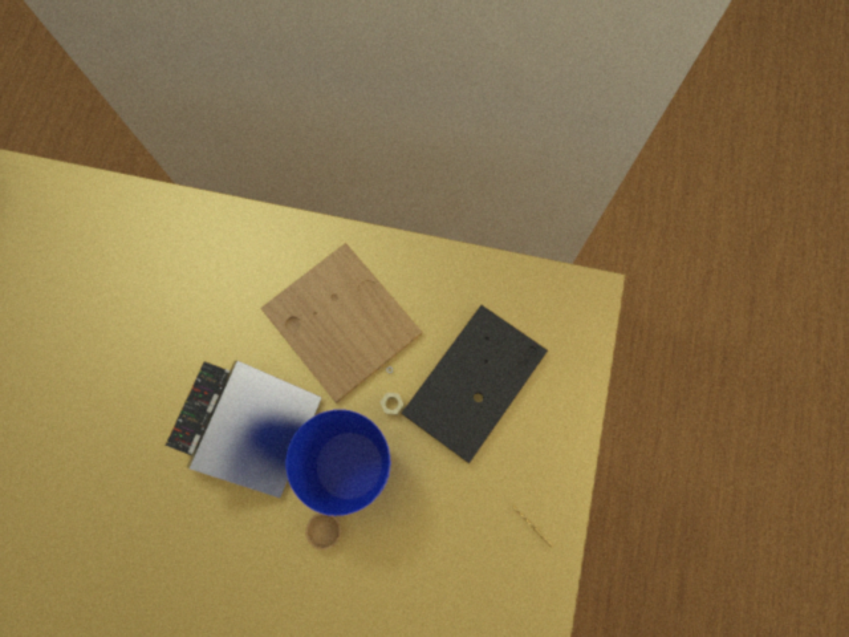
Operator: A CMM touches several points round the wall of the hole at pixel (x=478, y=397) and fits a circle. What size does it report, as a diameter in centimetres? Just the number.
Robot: 1.6
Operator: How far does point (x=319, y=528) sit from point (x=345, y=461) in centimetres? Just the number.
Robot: 10.6
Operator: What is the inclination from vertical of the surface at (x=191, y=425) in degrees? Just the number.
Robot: 90
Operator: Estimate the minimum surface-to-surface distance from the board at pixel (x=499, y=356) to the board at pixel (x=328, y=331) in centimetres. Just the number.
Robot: 5.0
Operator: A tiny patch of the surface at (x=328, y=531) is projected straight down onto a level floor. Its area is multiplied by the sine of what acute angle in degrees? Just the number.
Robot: 89
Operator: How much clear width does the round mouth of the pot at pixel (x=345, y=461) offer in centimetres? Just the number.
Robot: 13.9
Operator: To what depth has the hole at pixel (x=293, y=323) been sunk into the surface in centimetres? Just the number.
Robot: 0.8
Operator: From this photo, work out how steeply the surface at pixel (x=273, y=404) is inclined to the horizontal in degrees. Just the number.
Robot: 38
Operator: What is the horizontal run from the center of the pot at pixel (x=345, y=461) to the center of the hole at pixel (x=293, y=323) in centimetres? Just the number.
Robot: 24.3
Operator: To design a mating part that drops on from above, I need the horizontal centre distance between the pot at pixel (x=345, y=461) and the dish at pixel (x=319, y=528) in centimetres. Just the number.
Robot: 10.2
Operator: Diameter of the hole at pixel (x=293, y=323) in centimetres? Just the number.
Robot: 2.5
